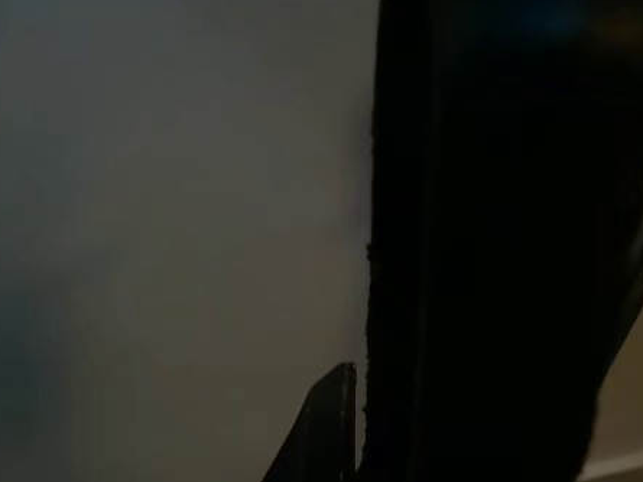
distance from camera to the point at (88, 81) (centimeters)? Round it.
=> 33 cm from the camera.
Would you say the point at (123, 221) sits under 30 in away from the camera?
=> Yes.
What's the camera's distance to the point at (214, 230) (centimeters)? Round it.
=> I'd estimate 40 cm.
